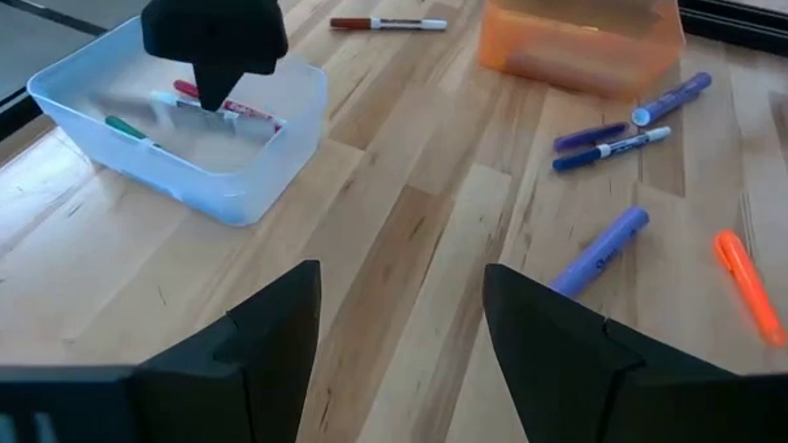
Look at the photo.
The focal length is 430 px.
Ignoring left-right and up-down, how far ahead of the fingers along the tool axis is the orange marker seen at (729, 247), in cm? Close to 19.2 centimeters.
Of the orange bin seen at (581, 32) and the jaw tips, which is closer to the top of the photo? The orange bin seen at (581, 32) is nearer the top of the photo than the jaw tips.
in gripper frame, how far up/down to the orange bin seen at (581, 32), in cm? In the gripper frame, the vertical correction needed to align with the orange bin seen at (581, 32) is 7.9 centimeters up.
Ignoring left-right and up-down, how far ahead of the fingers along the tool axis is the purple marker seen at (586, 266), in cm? Close to 16.4 centimeters.
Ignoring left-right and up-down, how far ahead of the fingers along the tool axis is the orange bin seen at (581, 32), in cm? Close to 33.6 centimeters.
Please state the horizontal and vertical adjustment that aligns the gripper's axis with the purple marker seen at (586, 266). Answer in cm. The gripper should go 13.6 centimeters right and 8.0 centimeters down.
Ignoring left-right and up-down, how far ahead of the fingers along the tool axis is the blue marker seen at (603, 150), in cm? Close to 27.3 centimeters.
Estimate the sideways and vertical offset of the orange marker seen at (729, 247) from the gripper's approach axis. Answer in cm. It's 25.7 centimeters right and 7.8 centimeters down.
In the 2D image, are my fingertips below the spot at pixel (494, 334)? No.
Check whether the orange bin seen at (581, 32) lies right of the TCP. yes
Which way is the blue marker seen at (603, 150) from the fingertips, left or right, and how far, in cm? Should be 19.3 centimeters right.
